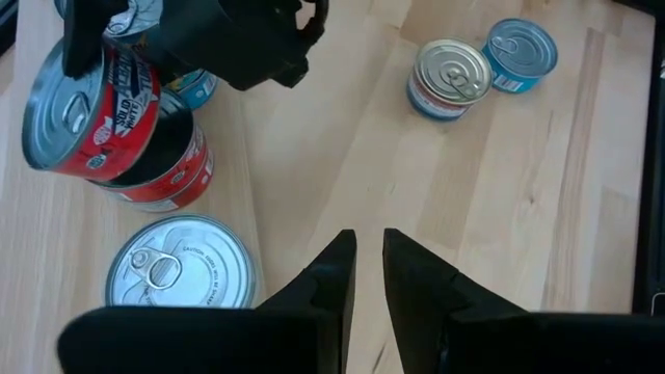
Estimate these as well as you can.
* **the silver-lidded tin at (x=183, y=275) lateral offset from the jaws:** 106 millimetres to the left
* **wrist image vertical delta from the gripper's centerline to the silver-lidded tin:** 67 millimetres down
